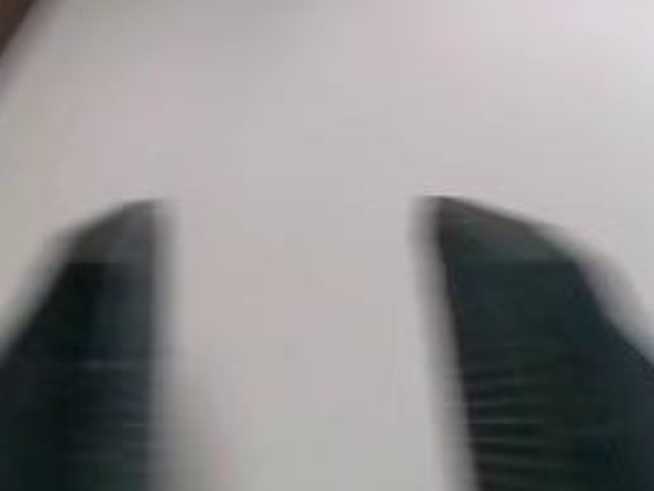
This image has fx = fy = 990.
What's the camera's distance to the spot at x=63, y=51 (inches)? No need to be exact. Close to 7 in.
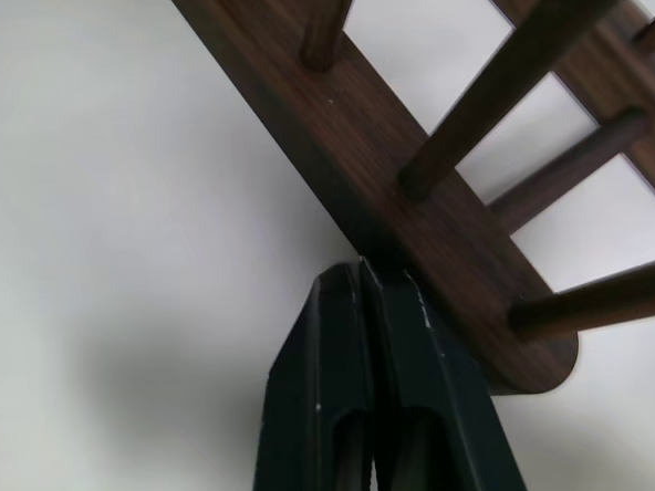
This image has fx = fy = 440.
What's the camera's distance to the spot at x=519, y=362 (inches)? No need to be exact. Close to 3 in.
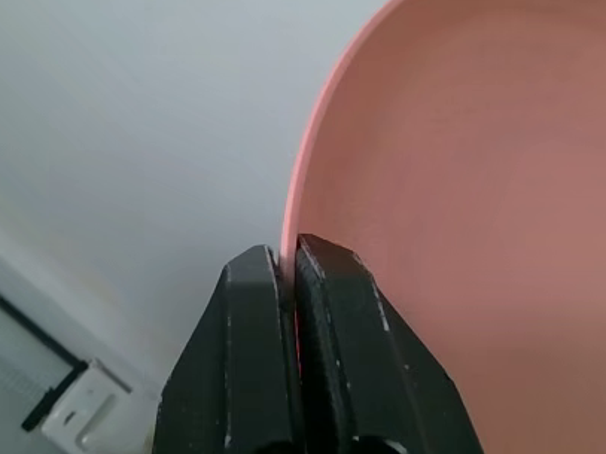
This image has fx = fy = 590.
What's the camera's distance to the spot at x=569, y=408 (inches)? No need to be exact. Close to 5 in.
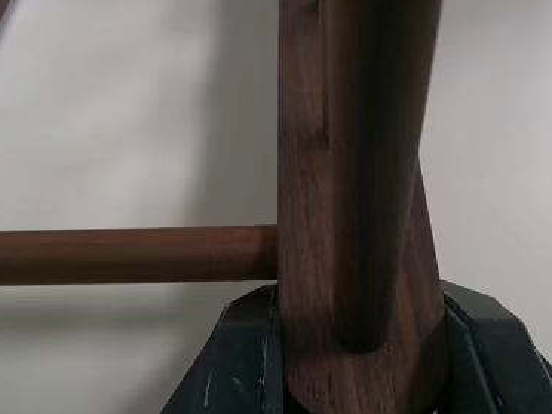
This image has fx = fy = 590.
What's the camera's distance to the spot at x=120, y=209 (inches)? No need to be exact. Close to 6 in.
